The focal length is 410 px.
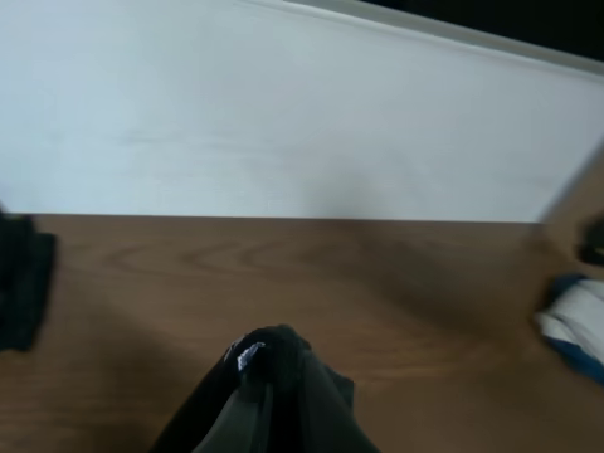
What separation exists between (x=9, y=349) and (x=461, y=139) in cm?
79.3

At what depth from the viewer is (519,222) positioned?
106.3cm

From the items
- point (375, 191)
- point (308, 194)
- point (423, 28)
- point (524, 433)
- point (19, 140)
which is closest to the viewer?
point (19, 140)

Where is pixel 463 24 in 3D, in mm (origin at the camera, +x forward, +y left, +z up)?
(704, -272, 341)

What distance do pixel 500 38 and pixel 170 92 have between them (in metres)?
0.576

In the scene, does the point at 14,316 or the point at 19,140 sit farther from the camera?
the point at 19,140

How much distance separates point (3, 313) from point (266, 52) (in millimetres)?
462

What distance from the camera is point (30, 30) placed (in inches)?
17.87

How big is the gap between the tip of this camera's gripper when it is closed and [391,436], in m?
0.482

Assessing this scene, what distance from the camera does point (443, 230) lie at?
0.929 metres

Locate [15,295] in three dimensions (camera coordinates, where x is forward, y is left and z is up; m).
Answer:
(0.452, 0.334, -0.080)

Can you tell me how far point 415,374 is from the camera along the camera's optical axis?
592 mm

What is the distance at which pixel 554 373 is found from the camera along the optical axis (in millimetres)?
680

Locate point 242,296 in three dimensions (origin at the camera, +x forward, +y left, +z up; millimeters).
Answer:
(605, 90, -104)

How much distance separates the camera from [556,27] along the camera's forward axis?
77.7 centimetres

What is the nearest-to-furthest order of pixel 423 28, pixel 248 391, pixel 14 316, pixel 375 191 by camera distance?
1. pixel 248 391
2. pixel 14 316
3. pixel 423 28
4. pixel 375 191

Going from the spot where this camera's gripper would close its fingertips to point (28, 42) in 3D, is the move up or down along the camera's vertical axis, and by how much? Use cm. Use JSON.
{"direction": "up", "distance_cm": 25.2}

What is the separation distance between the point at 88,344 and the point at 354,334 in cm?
36.3

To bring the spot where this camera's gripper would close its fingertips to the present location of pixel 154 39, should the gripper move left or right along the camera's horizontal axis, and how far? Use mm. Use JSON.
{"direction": "left", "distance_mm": 181}

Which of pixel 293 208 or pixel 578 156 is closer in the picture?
pixel 293 208

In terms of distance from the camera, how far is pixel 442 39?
0.647m

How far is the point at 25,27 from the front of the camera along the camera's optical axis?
17.69 inches

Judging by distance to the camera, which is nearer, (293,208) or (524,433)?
(524,433)

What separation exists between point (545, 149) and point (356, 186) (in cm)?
44.2

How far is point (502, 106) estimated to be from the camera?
78.1cm

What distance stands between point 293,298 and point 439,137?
414 millimetres

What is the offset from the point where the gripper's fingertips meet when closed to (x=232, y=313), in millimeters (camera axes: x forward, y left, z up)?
(479, 92, -90)
